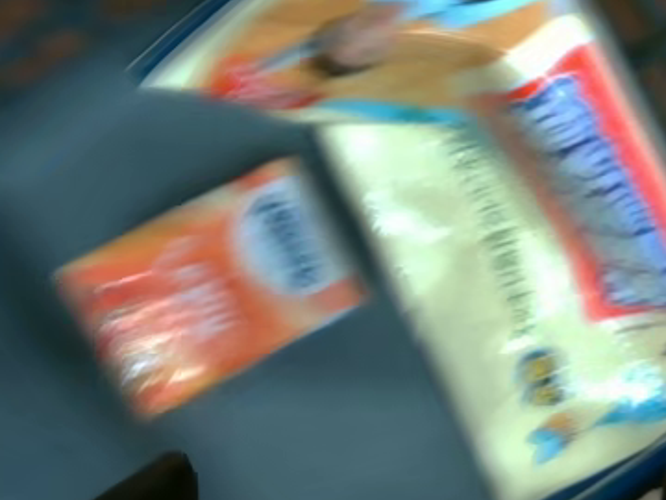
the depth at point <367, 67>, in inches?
about 6 inches
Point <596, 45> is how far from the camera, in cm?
about 13 centimetres
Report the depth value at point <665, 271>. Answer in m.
about 0.15 metres
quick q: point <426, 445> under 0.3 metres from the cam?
yes
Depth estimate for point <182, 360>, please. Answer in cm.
about 19 centimetres
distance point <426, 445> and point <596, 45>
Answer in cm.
about 15 centimetres
